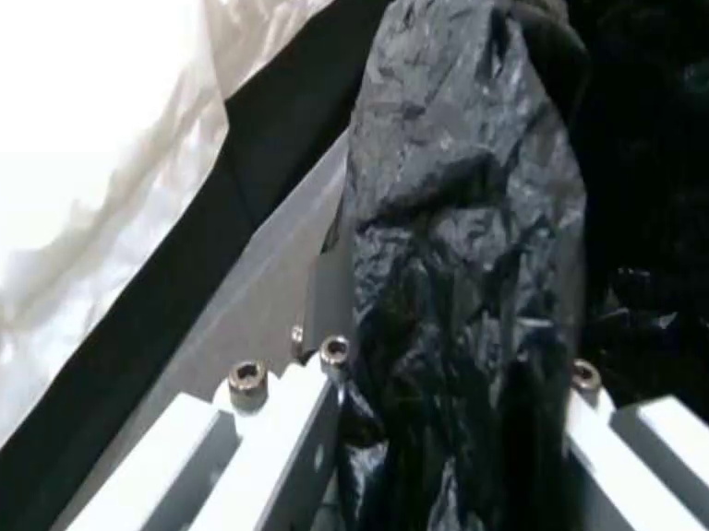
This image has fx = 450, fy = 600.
Let me know the depth of the spot at (114, 383). Roughly is fine. Say it as you would aloud. thirty-eight centimetres
Depth to the spot at (185, 282), please. Roughly is fine. Say it as you would aloud. forty-four centimetres
How far apart, point to point, are the spot at (330, 34) and the spot at (114, 383)? Roughly is fine. Say it as you would aloud. forty-one centimetres
the depth at the spot at (54, 321)? Roughly is fine. Say it as you would aloud. twenty-nine centimetres
Let me know the depth of the spot at (330, 34). Roughly is fine. Say it as you would aloud. fifty-nine centimetres
Let me check the distance from the spot at (185, 282) to the spot at (67, 314). Roughly is fine. Say it as you would aloud. fourteen centimetres
What's the distance to the spot at (137, 520) from the camera position? Roughly is fine. Say it as you would aloud. six centimetres
How far apart, point to point, are the spot at (137, 520) and the spot at (54, 321)? Roughly is fine. Say it as you would aloud. twenty-nine centimetres
